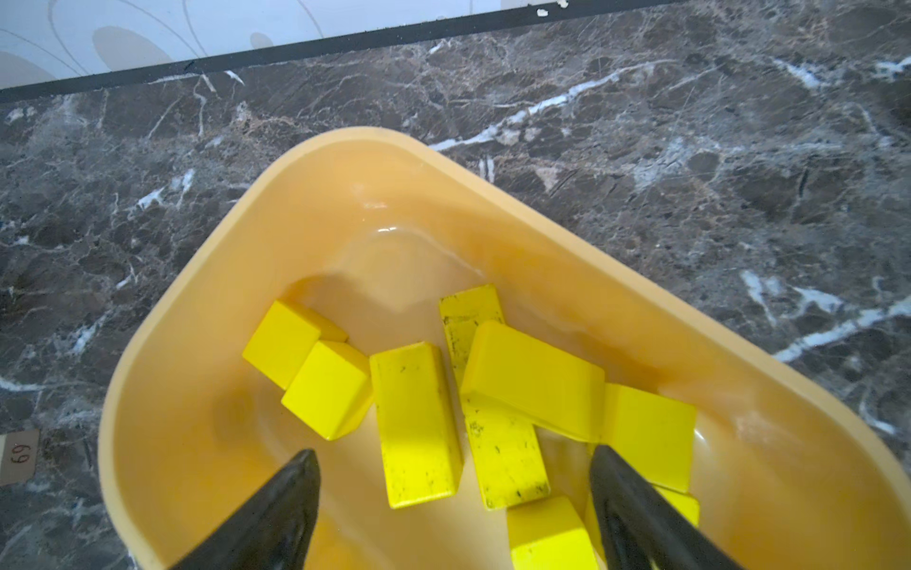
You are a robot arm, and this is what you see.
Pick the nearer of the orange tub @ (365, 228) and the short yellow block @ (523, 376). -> short yellow block
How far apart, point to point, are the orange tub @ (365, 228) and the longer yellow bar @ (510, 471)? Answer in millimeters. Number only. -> 132
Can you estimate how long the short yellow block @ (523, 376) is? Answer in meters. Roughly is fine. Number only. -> 0.06
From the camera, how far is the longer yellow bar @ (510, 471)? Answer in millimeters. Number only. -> 139
